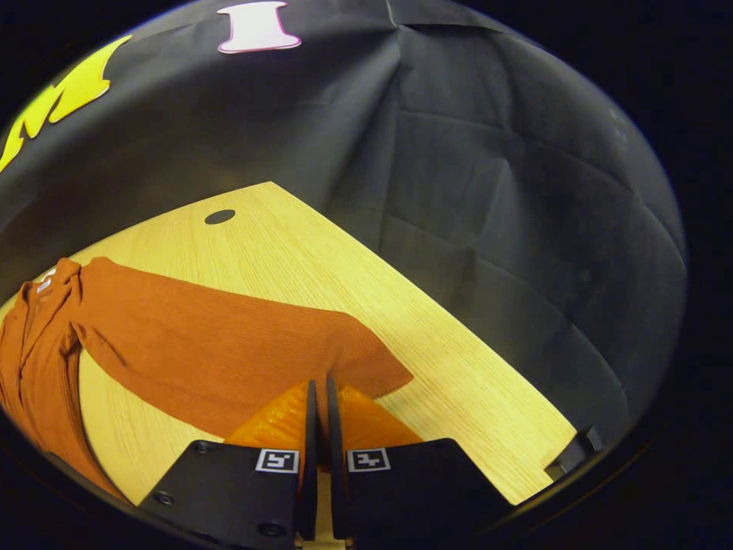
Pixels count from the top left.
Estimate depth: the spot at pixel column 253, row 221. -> ~0.308m.
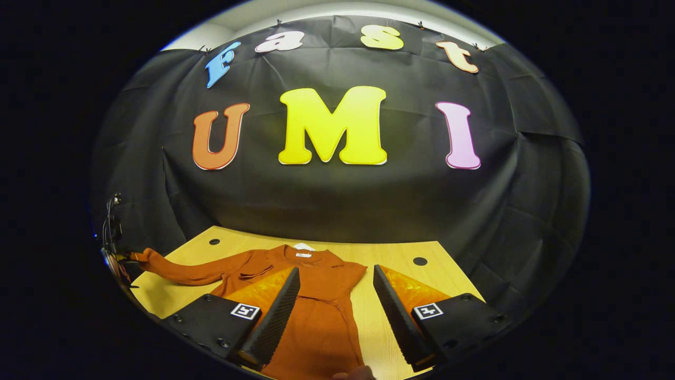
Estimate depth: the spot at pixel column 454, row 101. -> ~0.448m.
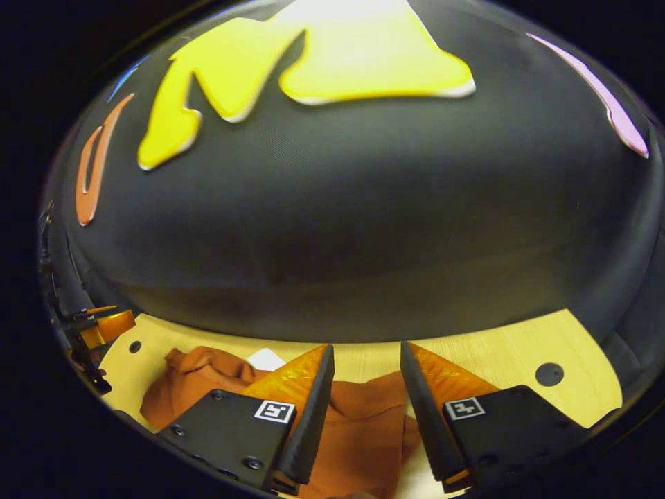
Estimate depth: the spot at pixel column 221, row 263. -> ~0.225m.
